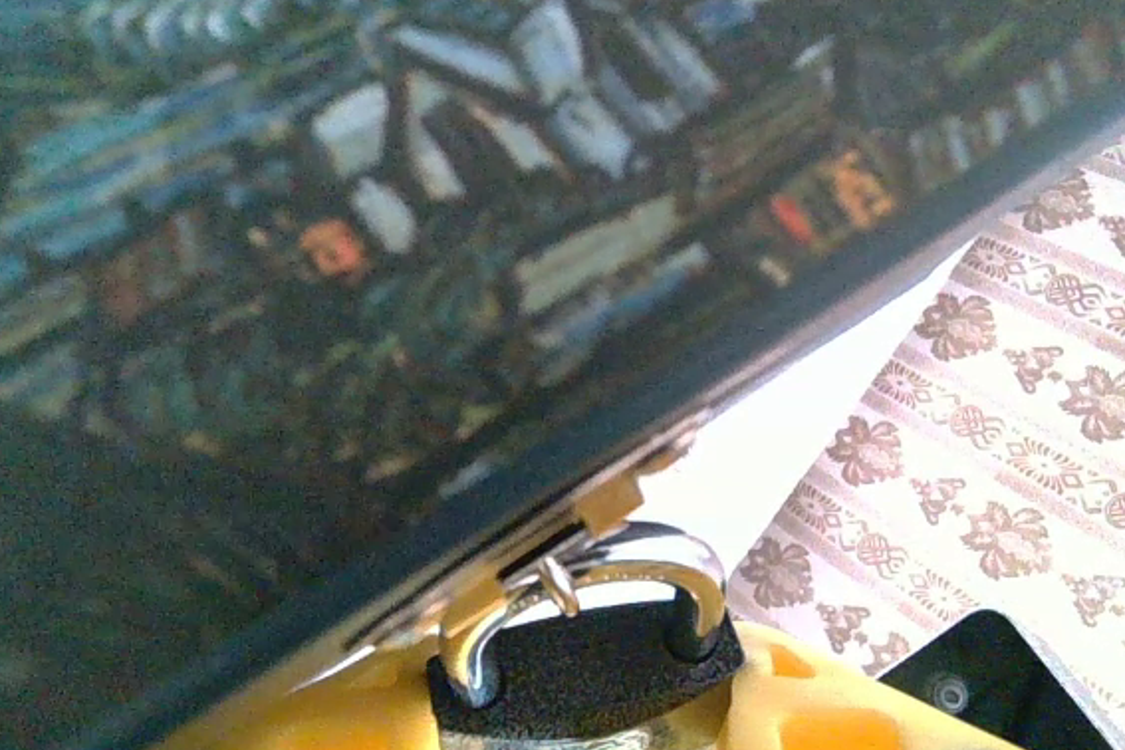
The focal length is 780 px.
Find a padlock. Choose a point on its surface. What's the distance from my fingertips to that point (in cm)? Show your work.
Where the fingertips would meet: at (579, 675), depth ≈ 9.4 cm
Padlock: at (604, 703), depth ≈ 7.4 cm
Forward = object depth − fingertip depth = 7.4 − 9.4 = -2.0 cm
Right of the fingertips ≈ 0.2 cm
Down from the fingertips ≈ -0.5 cm
Straight-line distance = √(forward² + right² + down²) = √((-2.0)² + 0.2² + (-0.5)²) = 2.1 cm
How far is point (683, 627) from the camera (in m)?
0.076
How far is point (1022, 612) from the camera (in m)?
0.629
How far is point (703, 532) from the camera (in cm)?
56.5
